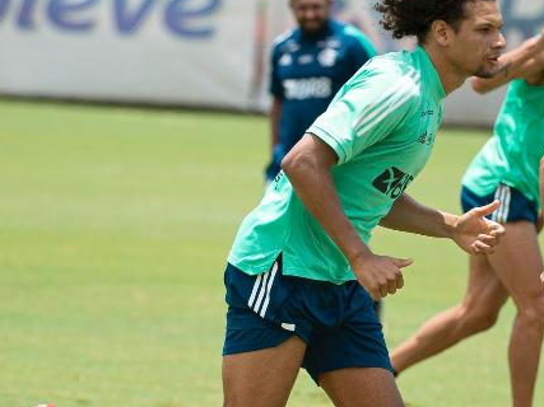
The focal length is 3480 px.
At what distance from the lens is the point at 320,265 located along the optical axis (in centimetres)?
1196

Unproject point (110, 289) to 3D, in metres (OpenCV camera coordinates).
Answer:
(-1.27, 0.68, 27.41)

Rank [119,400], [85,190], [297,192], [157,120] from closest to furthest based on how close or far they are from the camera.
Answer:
[297,192]
[119,400]
[85,190]
[157,120]

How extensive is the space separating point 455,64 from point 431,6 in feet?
0.72

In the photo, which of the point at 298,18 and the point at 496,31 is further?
the point at 298,18

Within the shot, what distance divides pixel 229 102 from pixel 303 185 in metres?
49.9

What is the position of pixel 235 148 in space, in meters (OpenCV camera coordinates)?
(-0.54, -0.81, 50.73)

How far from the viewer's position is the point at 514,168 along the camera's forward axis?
1835cm

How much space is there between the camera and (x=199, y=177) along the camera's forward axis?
4320cm

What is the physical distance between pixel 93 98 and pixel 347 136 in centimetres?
5135

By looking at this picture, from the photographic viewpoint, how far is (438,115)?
1221 cm

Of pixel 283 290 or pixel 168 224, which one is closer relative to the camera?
pixel 283 290

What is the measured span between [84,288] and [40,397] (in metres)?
7.98

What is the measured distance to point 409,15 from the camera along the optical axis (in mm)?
12210

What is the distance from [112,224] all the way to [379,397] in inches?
905

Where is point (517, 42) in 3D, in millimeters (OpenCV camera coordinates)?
(4225, -2770, 59816)

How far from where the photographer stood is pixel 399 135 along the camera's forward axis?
11.8m

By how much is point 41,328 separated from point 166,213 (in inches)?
530

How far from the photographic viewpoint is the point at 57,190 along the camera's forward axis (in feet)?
130

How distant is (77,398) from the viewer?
759 inches

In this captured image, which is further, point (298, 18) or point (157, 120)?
point (157, 120)

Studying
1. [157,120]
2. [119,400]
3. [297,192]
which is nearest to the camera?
[297,192]

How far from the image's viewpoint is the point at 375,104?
11.5 meters
